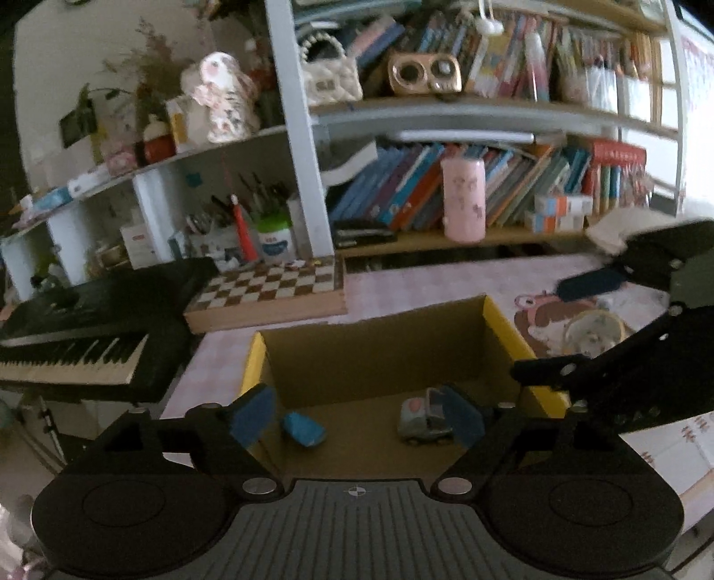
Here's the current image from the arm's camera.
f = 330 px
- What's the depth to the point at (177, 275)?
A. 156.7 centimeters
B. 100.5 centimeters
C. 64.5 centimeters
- C.
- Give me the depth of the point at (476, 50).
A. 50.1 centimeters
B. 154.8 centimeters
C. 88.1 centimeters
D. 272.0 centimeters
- A.
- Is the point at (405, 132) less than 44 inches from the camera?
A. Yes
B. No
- A.
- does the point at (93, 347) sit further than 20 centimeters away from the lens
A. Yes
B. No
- A.
